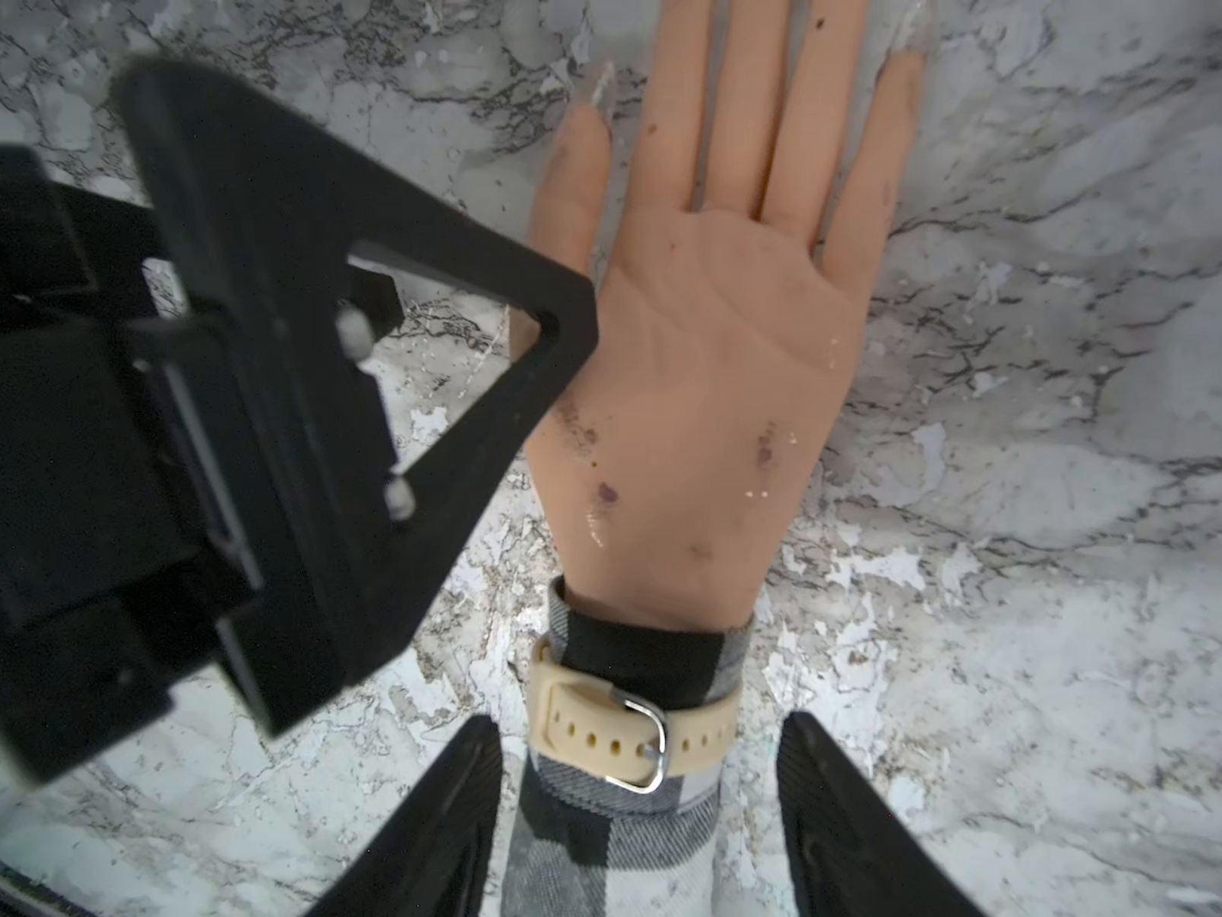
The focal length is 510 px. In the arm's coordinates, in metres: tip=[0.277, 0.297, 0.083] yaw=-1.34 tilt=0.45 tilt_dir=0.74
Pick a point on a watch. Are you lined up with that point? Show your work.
Watch: at (586, 727)
Going straight down, the gripper lands at: (652, 682)
Error right in the picture ≈ -0.014 m
Error up in the picture ≈ -0.009 m
Picture right, in the arm's axes = (cos(yaw), sin(yaw)) = (cos(-1.34), sin(-1.34)) = (0.229, -0.973)
Picture up, in the arm's axes = (-sin(yaw), cos(yaw)) = (0.973, 0.229)
Move = error right * picture right + error up * picture up = -0.014 * (0.229, -0.973) + (-0.009) * (0.973, 0.229) = (-0.012, 0.012) m
Target = tip + move = (0.277, 0.297) + (-0.012, 0.012) = (0.265, 0.309) m
Distance to move = sqrt((-0.012)^2 + 0.012^2) = 0.017 m
Lined up (within 0.02 m)? 0.017 < 0.02, so yes
